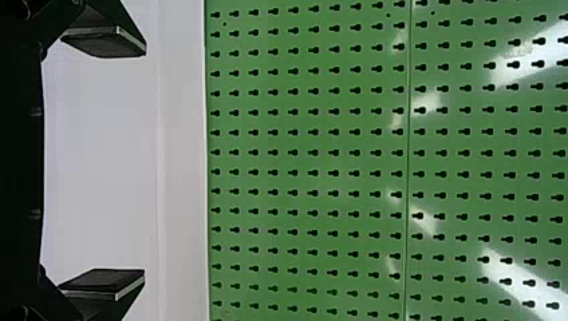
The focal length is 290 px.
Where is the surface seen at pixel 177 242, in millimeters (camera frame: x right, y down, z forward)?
(-233, 172, 623)

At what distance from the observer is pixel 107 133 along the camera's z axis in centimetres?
47.4

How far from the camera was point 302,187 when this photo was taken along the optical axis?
72.7 centimetres

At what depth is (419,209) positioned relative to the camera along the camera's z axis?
69.2 cm

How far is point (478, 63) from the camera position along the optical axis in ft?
2.173

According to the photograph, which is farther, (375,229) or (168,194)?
(375,229)

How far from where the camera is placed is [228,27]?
0.736 meters

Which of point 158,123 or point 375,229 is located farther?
point 375,229

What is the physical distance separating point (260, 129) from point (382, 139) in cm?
30.1

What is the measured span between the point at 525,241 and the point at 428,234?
0.711 feet

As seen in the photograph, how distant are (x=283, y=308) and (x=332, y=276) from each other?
15.5cm

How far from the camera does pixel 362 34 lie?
0.694 metres

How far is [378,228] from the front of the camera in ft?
2.316

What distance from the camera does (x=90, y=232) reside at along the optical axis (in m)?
0.463

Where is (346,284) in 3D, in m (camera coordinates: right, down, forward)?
(0.152, 0.303, 0.720)

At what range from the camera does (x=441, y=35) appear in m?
0.671

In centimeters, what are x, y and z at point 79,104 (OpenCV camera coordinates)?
(-31.1, -8.8, 43.2)

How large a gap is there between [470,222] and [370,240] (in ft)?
0.775

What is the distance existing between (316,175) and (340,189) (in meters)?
0.068

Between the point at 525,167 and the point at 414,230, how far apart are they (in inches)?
11.32

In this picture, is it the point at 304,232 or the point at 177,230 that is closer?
the point at 177,230
